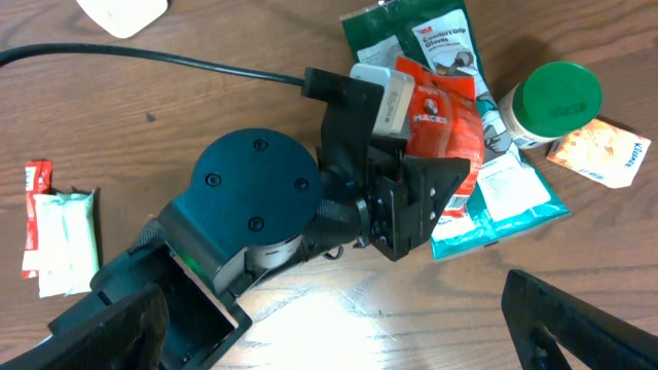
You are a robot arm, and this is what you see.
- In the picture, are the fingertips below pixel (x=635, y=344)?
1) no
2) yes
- 1)
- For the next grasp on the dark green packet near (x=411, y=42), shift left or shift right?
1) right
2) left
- 1)
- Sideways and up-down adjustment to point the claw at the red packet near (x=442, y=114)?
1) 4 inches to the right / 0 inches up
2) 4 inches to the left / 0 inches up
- 1)
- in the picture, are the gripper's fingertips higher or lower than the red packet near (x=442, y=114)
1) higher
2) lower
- 2)
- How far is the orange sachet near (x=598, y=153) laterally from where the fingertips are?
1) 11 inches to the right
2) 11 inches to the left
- 1)
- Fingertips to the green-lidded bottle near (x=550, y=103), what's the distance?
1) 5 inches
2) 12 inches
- 2)
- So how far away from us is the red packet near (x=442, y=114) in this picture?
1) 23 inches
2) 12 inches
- 2)
